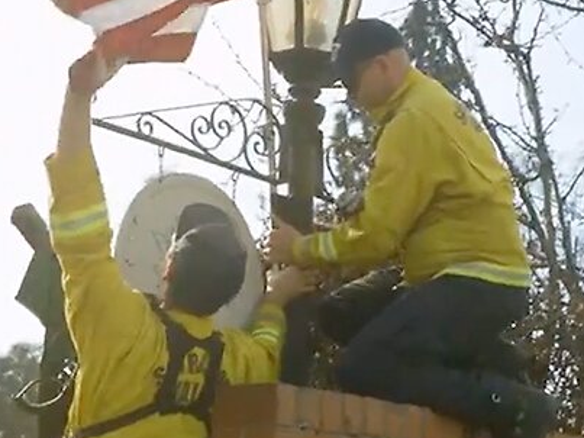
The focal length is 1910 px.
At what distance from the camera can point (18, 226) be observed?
5800mm

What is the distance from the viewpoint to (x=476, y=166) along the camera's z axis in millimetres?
5529

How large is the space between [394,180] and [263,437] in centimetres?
85

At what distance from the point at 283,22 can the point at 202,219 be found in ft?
5.06

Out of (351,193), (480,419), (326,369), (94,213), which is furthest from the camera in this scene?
(351,193)

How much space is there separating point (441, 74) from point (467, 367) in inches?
310

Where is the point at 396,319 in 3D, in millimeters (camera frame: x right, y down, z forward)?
(306, 295, 5587)

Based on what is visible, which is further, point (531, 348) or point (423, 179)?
point (531, 348)

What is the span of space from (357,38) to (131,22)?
1.83 metres

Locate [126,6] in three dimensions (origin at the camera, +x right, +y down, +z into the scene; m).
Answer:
(-0.62, -0.80, 7.21)

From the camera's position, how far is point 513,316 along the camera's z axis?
5.66 metres

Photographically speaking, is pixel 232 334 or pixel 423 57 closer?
pixel 232 334

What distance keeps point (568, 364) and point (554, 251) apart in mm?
2014

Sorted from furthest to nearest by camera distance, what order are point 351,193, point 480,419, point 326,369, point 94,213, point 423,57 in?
1. point 423,57
2. point 351,193
3. point 326,369
4. point 480,419
5. point 94,213

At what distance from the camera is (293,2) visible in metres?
7.21

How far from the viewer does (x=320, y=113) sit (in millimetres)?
6936

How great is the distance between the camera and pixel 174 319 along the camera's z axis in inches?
201

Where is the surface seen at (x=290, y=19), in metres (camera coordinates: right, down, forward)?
(-0.01, -0.75, 7.20)

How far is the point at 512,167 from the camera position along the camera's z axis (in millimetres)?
13052

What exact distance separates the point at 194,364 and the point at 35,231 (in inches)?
37.1

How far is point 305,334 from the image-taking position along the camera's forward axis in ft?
19.2

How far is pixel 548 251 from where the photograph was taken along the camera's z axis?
11.5 m

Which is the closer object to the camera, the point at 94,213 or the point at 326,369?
the point at 94,213
